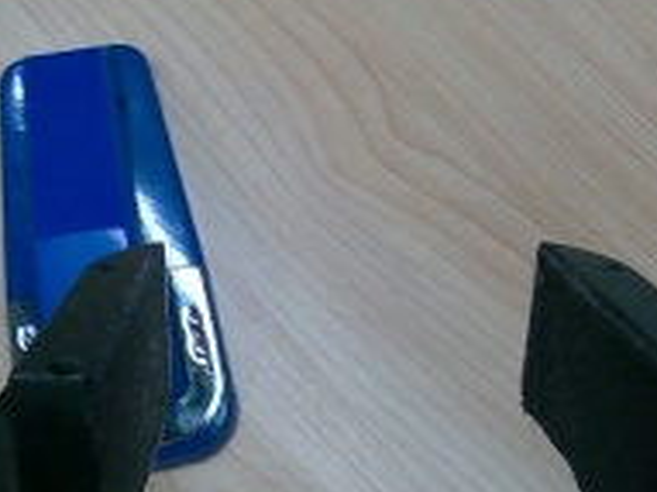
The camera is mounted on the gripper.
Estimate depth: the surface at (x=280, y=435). 206 mm
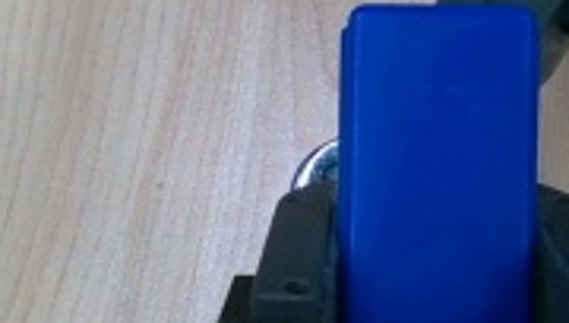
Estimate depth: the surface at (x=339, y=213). 75 mm
